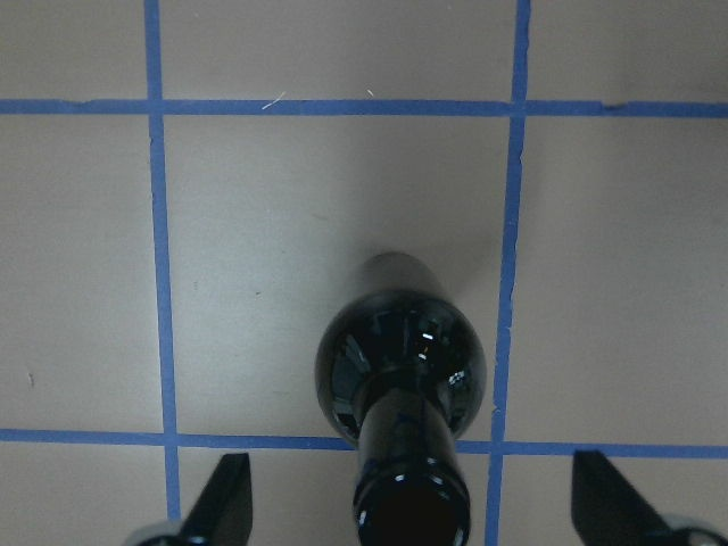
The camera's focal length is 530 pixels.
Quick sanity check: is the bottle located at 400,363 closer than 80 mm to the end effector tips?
Yes.
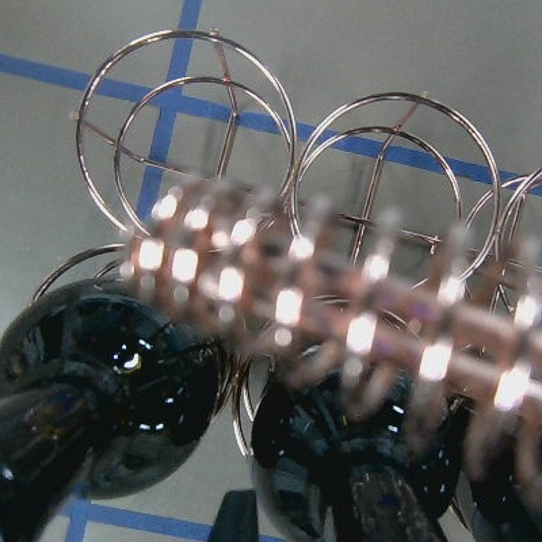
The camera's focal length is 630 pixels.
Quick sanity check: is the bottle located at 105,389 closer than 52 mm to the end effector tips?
No.
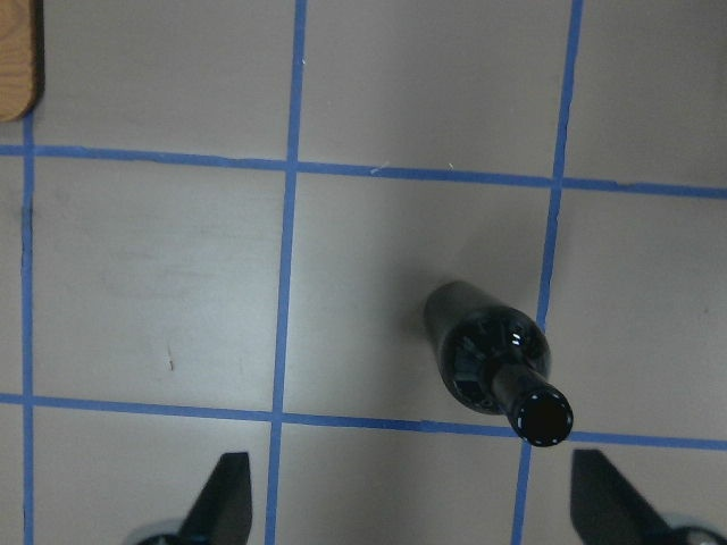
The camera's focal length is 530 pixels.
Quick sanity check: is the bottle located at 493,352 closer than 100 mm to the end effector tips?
No.
